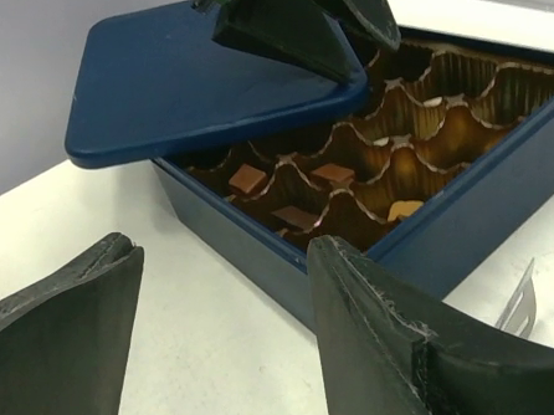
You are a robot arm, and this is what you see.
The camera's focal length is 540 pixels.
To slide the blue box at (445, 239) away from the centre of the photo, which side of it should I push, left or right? Left
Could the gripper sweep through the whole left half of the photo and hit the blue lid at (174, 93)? Yes
